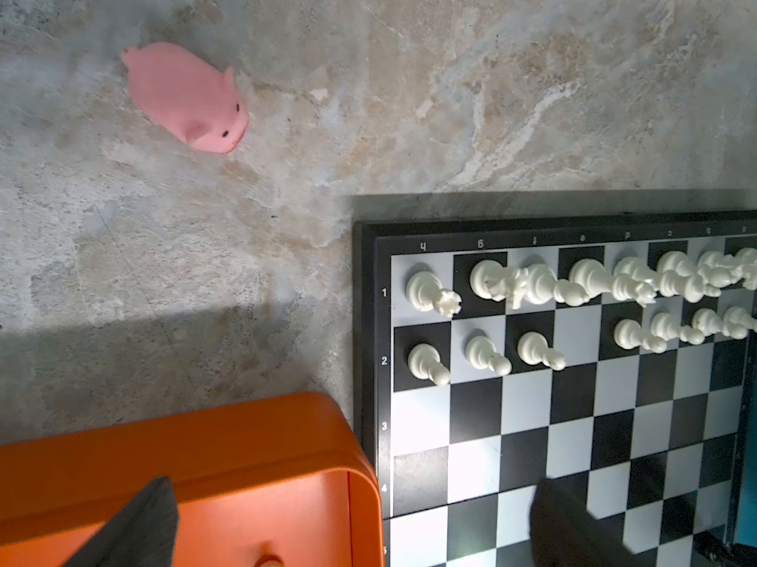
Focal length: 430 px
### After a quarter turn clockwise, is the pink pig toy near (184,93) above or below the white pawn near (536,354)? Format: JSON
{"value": "above"}

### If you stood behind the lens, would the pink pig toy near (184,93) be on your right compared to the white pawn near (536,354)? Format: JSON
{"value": "no"}

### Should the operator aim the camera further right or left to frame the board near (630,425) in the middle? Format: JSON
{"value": "right"}

